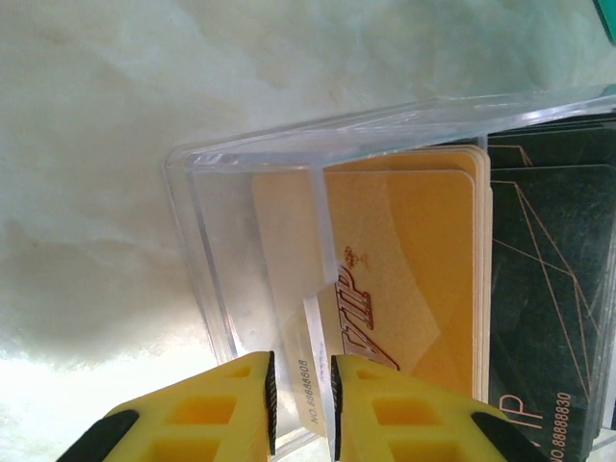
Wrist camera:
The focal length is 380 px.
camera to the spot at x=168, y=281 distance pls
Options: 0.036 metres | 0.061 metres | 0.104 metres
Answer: 0.104 metres
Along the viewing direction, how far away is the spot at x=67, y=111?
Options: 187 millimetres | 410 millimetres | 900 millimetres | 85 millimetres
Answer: 85 millimetres
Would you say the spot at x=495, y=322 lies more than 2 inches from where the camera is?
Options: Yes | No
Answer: Yes
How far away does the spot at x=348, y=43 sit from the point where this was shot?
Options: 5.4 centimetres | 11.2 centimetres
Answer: 11.2 centimetres
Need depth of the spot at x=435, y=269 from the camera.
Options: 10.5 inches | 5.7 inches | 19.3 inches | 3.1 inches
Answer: 3.1 inches
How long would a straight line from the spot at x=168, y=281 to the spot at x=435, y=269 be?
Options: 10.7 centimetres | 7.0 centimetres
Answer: 7.0 centimetres
